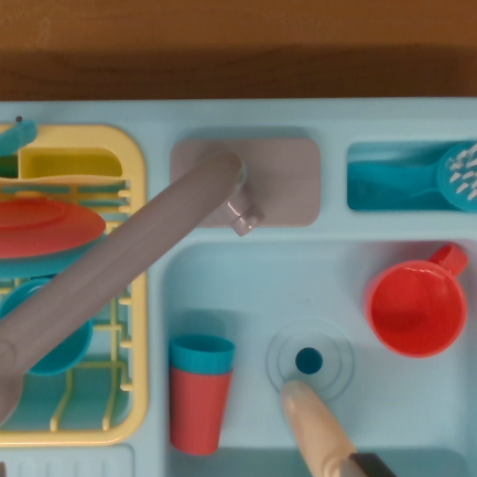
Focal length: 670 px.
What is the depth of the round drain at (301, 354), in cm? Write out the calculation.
True span ≈ 5.7 cm
Edge pixels: (269, 348), (352, 365)
Span in pixels = sqrt((352 - 269)^2 + (365 - 348)^2) = 85 px
Distance from the camera = focal length * true span / span in pixels = 670 * 5.7 / 85 = 44.9 cm
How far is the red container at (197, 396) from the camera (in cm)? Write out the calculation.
True span ≈ 5.1 cm
Edge pixels: (195, 454), (201, 375)
Span in pixels = sqrt((201 - 195)^2 + (454 - 375)^2) = 79 px
Distance from the camera = focal length * true span / span in pixels = 670 * 5.1 / 79 = 43.3 cm
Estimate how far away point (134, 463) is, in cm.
39.3
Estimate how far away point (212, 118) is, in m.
0.392
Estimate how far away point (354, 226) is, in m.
0.388
